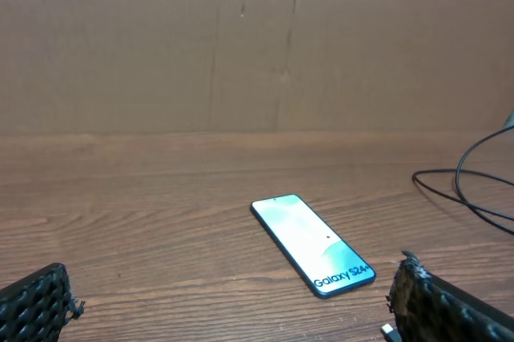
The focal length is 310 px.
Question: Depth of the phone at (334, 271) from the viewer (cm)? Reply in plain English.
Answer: Along the camera's viewing axis, the phone at (334, 271) is 32.2 centimetres out.

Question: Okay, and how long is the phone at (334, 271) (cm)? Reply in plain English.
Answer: A ruler laid along the phone at (334, 271) would read about 15.5 centimetres.

